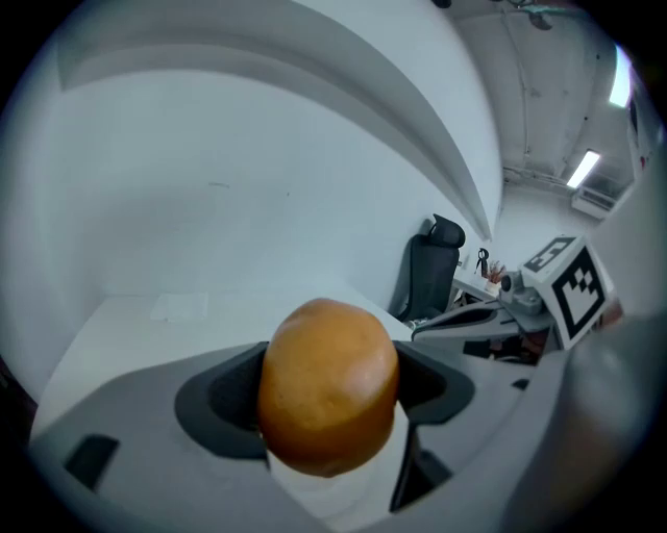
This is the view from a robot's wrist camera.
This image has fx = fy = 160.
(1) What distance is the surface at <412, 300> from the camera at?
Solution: It's about 80.2 centimetres away.
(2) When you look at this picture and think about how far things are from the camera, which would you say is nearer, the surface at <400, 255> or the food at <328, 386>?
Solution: The food at <328, 386> sits closer.
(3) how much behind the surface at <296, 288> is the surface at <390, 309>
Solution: by 45.8 centimetres
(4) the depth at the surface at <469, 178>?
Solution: Roughly 74.2 centimetres from the viewpoint.
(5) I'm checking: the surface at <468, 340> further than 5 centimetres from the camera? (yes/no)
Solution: yes
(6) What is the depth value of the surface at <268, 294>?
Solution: It's 43.0 centimetres away.
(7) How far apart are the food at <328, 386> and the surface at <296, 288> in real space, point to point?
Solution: roughly 44.8 centimetres
